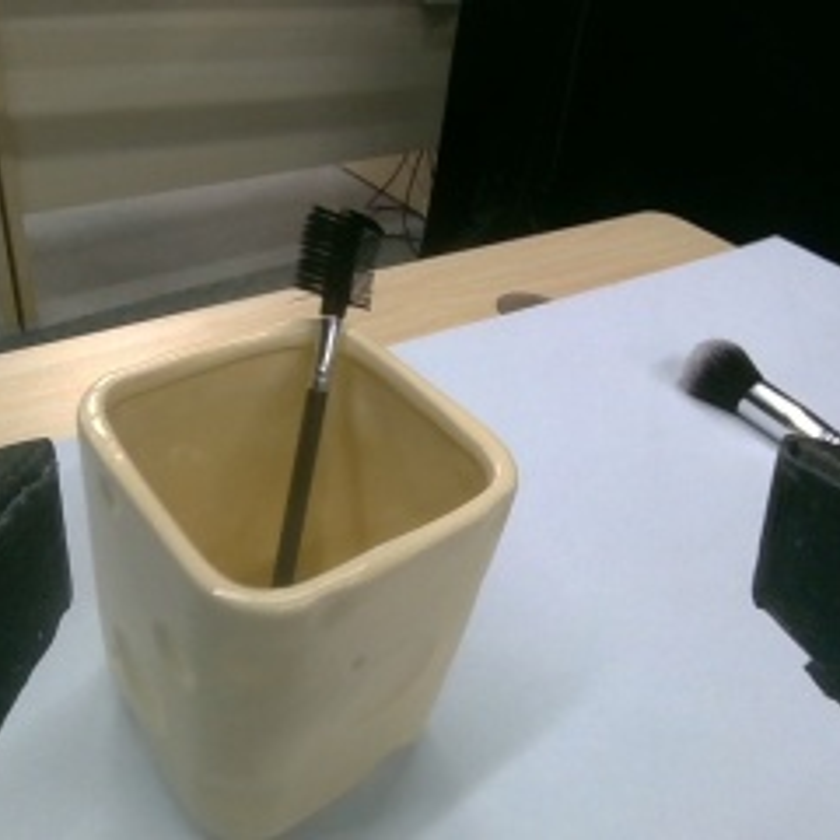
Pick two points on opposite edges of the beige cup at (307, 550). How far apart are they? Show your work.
Physical size ≈ 12.1 cm
Endpoints: (248, 338), (369, 769)
Size in pixels = √((369 - 248)² + (769 - 338)²) = 448 px
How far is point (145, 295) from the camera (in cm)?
165.9
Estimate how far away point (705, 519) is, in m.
0.33
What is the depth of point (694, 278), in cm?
51.5
